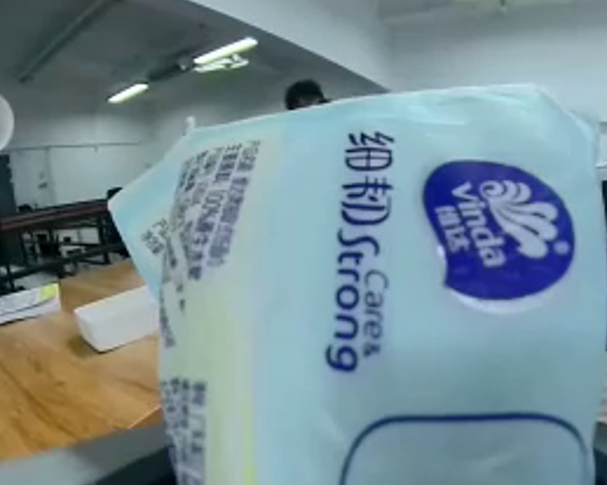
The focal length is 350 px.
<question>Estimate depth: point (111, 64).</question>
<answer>Maybe 18.2 ft.</answer>
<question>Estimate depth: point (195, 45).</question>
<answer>Maybe 17.4 ft.</answer>
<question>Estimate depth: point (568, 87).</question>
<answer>Maybe 11.6 ft.</answer>
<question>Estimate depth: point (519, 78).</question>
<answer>Maybe 12.6 ft.</answer>
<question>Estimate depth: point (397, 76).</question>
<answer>Maybe 15.3 ft.</answer>
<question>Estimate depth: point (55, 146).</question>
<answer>Maybe 19.1 ft.</answer>
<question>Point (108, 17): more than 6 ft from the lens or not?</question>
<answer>Yes</answer>
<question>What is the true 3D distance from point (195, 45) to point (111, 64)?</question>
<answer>That's roughly 5.3 ft.</answer>
